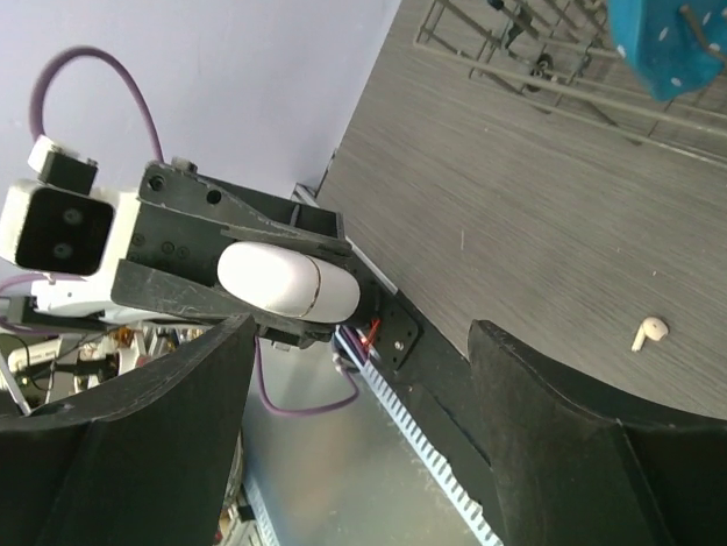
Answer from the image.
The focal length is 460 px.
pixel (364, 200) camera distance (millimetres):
659
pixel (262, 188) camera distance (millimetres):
788
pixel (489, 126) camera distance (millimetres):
497
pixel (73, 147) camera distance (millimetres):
618
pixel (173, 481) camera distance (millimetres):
88
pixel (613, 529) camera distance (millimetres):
66
